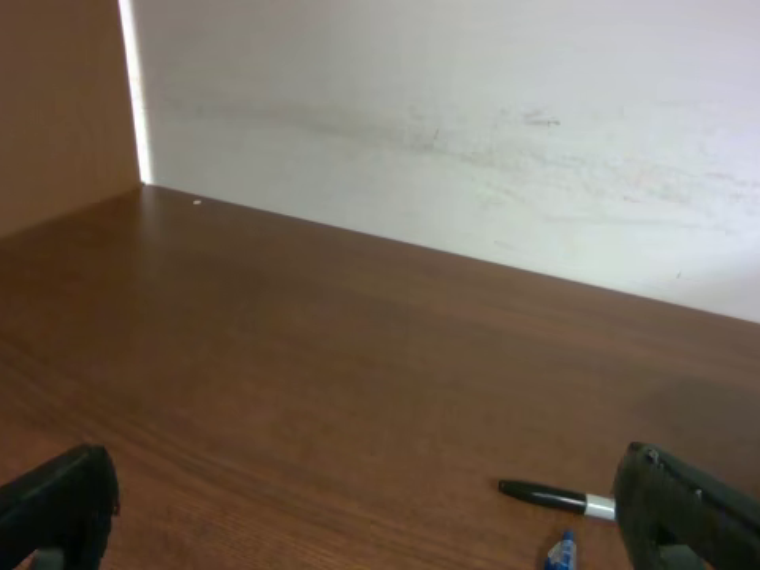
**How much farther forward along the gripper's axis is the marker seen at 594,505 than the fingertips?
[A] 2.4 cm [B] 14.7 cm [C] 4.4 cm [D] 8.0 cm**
B

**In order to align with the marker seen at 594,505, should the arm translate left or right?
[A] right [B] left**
A

